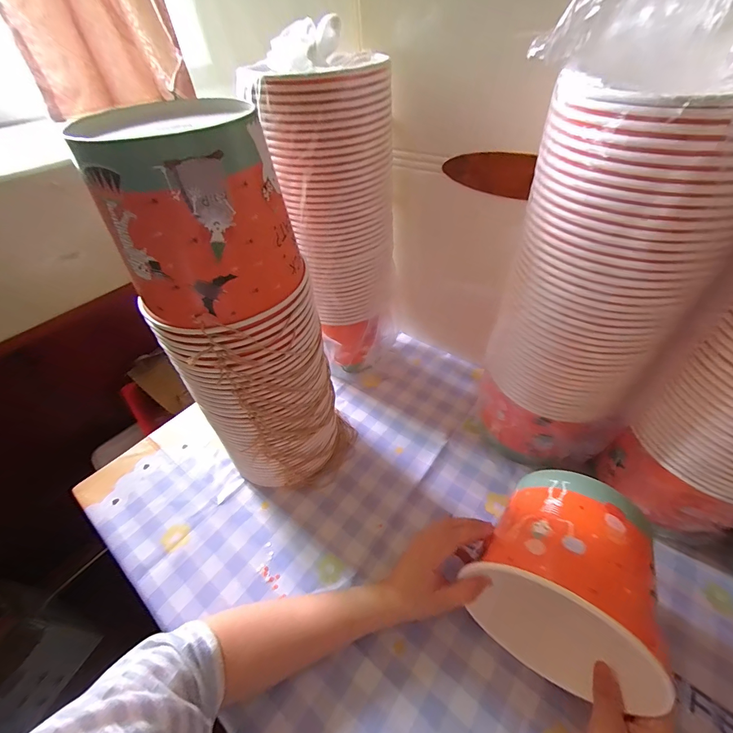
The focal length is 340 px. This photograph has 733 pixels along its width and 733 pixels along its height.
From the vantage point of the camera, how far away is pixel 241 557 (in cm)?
42.8

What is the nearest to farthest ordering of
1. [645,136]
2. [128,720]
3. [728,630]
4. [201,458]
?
[645,136] < [128,720] < [728,630] < [201,458]

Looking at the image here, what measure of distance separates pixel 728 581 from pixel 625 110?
50.6 cm

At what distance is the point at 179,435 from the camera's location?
0.552 metres

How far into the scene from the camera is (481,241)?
650mm

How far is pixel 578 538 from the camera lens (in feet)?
0.954

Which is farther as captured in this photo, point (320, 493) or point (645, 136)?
point (320, 493)

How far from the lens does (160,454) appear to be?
1.749 ft

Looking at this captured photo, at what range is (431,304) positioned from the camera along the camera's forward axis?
2.340 ft

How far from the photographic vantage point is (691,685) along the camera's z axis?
13.12 inches

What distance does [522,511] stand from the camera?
34.0cm

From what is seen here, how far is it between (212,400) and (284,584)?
235 millimetres

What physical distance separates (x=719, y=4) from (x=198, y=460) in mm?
675

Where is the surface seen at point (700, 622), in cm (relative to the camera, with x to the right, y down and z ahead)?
(35.4, 27.2, 36.4)

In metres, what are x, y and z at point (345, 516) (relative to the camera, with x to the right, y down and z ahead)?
(-0.028, 0.201, 0.459)

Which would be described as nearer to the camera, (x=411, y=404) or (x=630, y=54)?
(x=630, y=54)

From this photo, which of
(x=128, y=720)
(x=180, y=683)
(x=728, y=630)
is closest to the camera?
(x=128, y=720)

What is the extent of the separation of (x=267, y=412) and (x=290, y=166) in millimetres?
275

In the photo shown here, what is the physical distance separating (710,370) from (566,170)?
207 mm

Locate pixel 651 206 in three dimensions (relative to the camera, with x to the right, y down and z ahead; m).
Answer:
(0.196, -0.110, 0.236)

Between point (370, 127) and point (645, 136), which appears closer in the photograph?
point (645, 136)

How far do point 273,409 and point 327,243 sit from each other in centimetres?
21.8

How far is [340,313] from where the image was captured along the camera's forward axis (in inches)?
20.25
